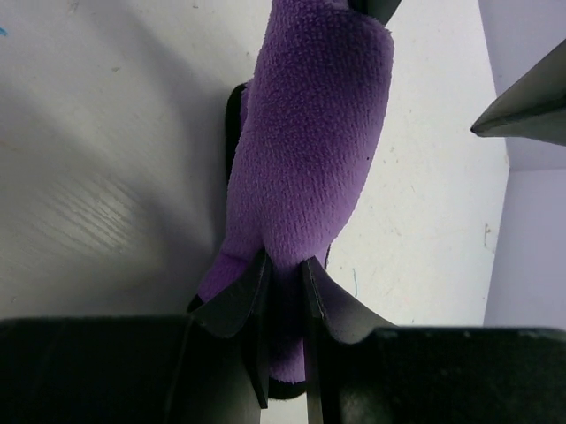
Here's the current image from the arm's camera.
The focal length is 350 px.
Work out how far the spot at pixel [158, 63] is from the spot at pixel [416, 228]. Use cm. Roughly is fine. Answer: 31
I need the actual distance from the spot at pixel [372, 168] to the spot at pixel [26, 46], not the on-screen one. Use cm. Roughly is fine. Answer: 24
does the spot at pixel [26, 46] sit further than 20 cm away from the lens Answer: No.
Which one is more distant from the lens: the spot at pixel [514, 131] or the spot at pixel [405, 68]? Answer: spot at pixel [405, 68]
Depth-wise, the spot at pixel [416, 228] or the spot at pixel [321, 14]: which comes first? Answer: spot at pixel [321, 14]
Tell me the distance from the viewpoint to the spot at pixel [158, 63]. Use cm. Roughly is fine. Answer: 15
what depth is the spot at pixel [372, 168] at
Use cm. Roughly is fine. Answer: 30
